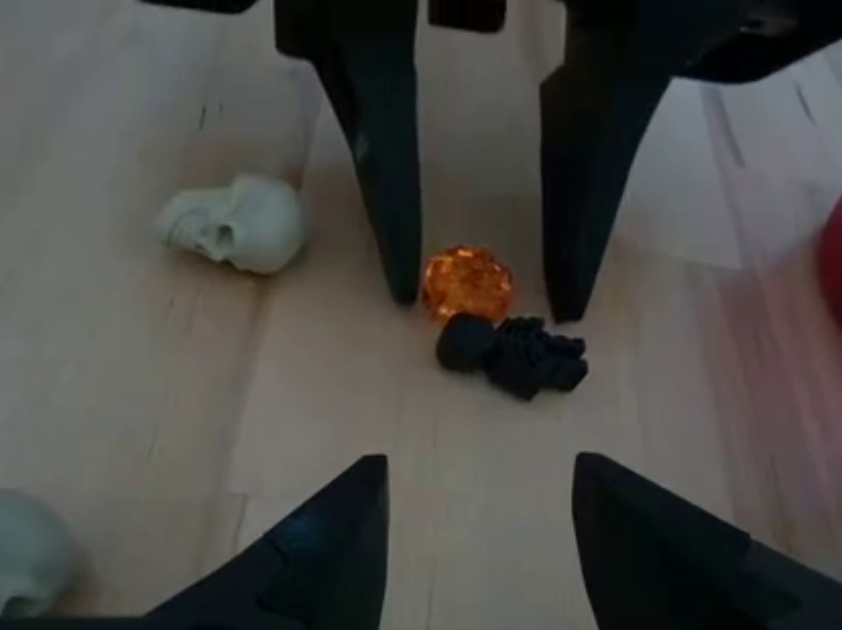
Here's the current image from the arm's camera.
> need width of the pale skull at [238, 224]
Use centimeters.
Something like 2.1 cm.
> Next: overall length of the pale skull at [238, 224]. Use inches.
I'd guess 1.3 in.
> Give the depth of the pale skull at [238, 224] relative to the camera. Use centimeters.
Its depth is about 15.0 cm.
